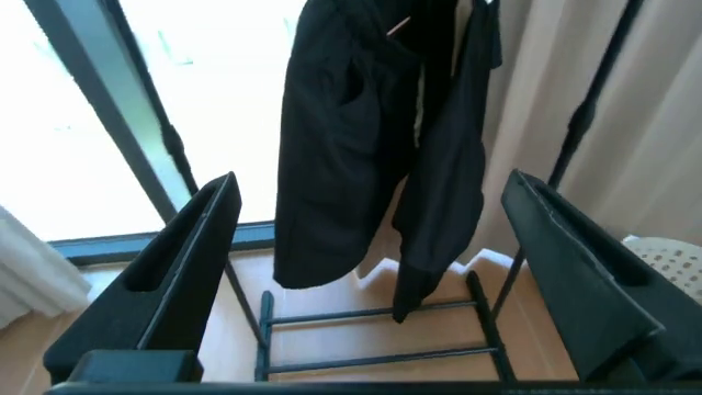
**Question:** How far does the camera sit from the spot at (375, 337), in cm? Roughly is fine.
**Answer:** about 122 cm

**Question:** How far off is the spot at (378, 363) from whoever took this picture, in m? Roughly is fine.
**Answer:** about 1.16 m

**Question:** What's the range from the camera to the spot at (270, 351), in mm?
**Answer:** about 1208 mm

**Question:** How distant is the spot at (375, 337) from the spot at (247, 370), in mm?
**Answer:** about 440 mm

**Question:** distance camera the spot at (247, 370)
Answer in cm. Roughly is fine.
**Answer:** about 116 cm

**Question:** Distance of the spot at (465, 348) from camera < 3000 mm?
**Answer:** yes

